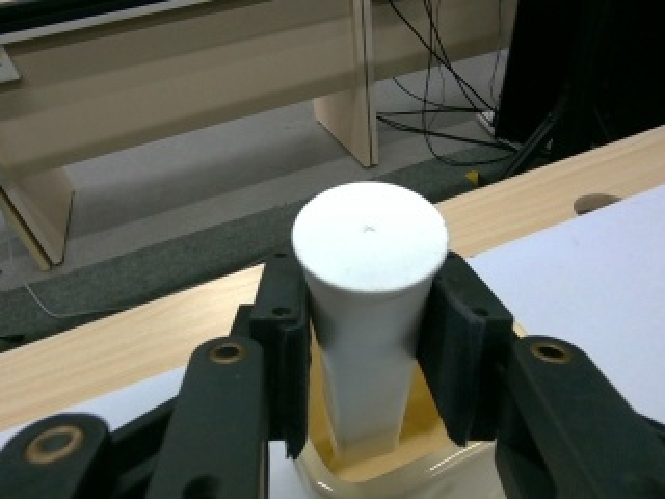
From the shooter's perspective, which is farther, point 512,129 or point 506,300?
point 512,129

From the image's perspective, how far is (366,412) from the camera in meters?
0.116

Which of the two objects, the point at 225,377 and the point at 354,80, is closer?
the point at 225,377

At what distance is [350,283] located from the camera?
7.7 cm

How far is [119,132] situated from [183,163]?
2.079 feet

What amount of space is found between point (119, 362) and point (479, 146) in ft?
5.551

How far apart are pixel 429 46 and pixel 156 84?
90.1cm

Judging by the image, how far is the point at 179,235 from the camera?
1.591 meters

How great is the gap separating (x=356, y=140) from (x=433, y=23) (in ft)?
1.605

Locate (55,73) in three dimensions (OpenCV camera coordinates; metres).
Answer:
(-0.772, -0.489, 1.231)

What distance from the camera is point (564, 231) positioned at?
353 millimetres

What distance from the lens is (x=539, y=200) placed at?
1.382ft

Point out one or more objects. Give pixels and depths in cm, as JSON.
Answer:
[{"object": "white cylinder", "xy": [368, 250], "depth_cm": 8.2}, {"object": "beige cup", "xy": [422, 462], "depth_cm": 12.1}]

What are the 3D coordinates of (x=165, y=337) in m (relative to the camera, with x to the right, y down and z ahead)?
(-0.129, 0.068, 0.344)

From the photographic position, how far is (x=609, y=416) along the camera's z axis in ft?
0.182

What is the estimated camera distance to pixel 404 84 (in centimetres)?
214.9

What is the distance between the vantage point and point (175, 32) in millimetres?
1277

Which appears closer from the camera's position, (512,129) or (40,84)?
(40,84)
